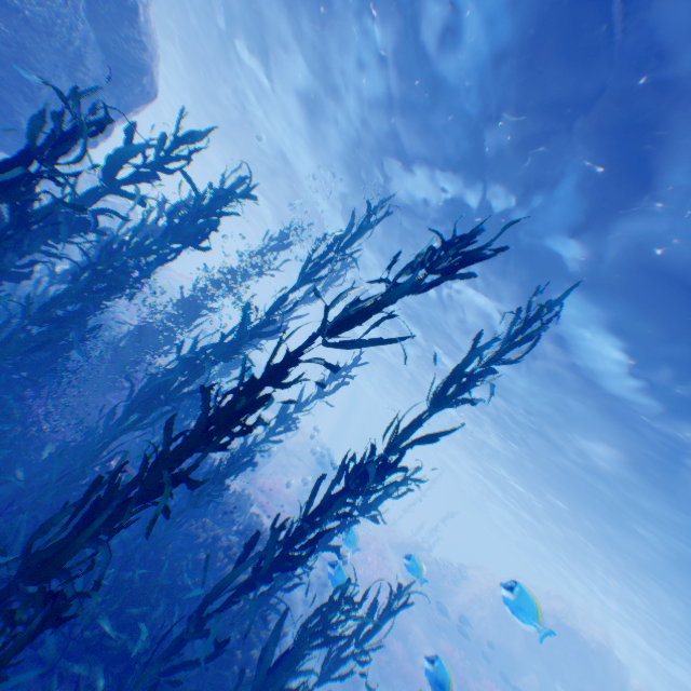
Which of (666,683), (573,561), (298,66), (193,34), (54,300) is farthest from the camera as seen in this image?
(666,683)

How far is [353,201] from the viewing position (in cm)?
1719

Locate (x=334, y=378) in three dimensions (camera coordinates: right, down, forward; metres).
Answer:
(-0.31, 0.90, 9.45)

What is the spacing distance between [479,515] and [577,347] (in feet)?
189

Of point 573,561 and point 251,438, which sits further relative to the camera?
point 573,561

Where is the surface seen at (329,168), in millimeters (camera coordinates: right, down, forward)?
(-764, -8614, 16859)

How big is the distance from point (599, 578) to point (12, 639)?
37.3 metres

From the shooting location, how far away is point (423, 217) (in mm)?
13398

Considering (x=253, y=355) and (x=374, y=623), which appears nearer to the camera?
(x=374, y=623)

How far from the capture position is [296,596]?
13758mm

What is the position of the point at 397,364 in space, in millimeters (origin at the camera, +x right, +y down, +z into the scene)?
(4954, 1788, 32688)

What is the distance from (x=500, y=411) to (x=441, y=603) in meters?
10.5

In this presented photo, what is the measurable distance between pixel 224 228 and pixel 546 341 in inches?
2879

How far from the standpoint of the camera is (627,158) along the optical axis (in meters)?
6.72

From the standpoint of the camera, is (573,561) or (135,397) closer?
(135,397)

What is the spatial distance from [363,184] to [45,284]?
1239cm

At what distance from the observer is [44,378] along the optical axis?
7.97 metres

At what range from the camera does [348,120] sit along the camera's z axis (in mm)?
13031

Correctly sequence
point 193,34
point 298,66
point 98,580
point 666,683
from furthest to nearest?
point 666,683, point 193,34, point 298,66, point 98,580

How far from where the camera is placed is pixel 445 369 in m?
23.2

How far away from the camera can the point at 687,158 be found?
6016 millimetres

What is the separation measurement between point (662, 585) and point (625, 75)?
25406 millimetres

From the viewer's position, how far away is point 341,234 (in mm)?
6441
